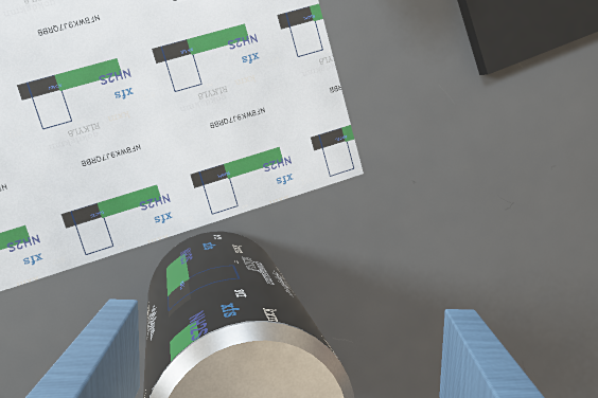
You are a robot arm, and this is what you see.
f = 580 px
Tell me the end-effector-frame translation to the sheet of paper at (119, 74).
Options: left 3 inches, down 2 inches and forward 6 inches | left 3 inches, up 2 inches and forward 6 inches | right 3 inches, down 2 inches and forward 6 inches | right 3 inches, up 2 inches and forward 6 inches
left 3 inches, up 2 inches and forward 6 inches
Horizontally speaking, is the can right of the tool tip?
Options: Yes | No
No
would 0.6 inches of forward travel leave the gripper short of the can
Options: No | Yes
Yes
